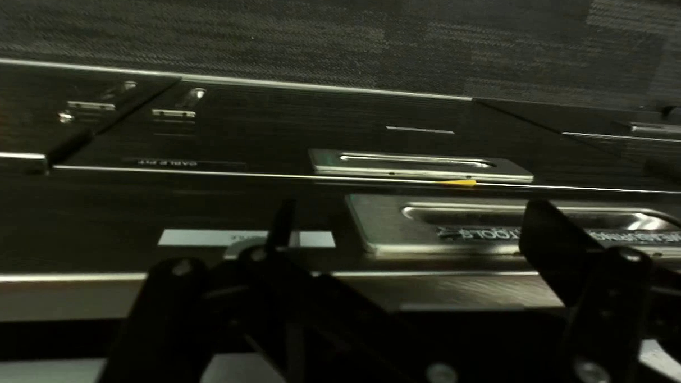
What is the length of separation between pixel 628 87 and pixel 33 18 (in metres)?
1.293

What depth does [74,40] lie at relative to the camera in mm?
790

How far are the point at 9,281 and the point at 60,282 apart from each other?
0.019m

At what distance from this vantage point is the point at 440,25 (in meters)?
0.873

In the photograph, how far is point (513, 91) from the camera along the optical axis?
0.954m

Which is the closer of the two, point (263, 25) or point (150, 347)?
point (150, 347)

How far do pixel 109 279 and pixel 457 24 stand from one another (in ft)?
2.880

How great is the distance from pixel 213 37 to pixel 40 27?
316 mm

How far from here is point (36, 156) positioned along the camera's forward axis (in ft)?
0.915

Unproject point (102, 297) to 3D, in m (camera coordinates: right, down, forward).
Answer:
(-0.102, 0.046, 0.176)

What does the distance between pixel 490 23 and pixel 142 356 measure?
0.967m

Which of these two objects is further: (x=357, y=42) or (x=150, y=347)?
(x=357, y=42)

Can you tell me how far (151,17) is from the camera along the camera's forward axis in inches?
31.21

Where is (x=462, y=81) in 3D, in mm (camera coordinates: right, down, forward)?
(276, -249, 927)

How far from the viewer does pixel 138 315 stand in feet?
0.304

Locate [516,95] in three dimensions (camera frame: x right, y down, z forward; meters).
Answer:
(0.412, -0.225, 0.958)

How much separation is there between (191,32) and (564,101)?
2.801 ft

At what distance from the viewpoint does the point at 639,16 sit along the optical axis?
925 millimetres

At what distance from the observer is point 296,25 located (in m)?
0.834

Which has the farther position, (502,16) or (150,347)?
(502,16)

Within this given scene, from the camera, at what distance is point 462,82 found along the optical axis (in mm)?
928
